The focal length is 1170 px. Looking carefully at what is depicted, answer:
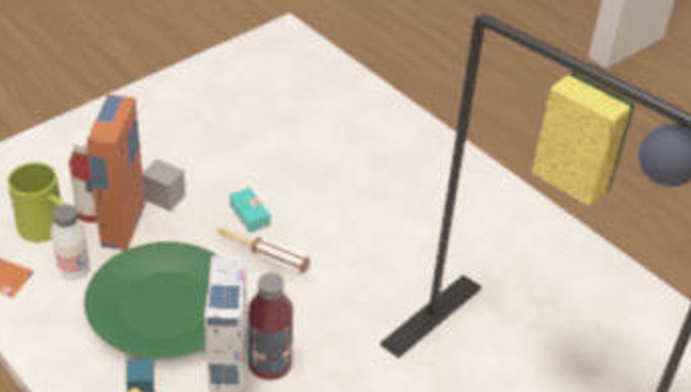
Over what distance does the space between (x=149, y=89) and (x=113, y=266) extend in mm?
391

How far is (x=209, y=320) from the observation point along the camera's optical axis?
120.9 centimetres

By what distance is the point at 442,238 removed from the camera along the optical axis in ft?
4.455

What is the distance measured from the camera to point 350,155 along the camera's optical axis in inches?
66.15

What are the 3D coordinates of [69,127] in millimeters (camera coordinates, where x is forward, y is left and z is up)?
(1698, 406, 102)

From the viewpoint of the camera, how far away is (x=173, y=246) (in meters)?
1.506

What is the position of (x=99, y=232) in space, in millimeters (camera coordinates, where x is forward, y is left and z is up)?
(1499, 320, -46)

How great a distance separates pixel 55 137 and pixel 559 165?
0.823 meters

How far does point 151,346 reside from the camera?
4.536 feet

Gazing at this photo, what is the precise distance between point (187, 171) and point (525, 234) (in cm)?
46.8

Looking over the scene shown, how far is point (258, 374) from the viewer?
1368mm

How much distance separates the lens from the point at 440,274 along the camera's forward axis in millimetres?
1397

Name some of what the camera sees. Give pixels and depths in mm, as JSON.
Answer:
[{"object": "block", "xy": [163, 185], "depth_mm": 1549}, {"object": "plate", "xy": [151, 300], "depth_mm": 1448}, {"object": "mug", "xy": [35, 206], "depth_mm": 1475}]

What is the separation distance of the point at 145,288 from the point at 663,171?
2.210 ft

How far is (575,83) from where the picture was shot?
3.643ft
